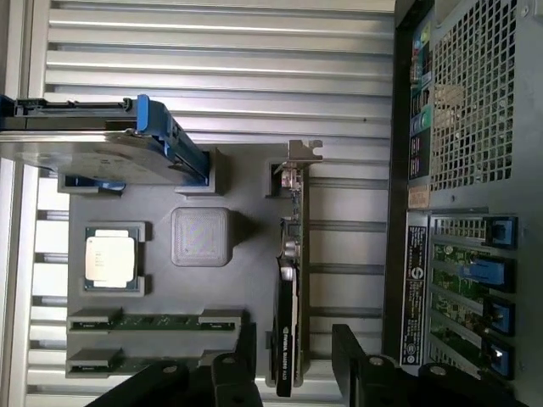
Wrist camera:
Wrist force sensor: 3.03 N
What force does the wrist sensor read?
3.03 N
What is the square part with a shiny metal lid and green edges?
A processor chip
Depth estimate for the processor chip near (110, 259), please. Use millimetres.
285 mm
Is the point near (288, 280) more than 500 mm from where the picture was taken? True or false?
false
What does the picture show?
A robot gripper is above a slatted metal surface with computer parts in a grey fixture, beside an open metal computer chassis.
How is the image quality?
Fairly clear, slightly soft
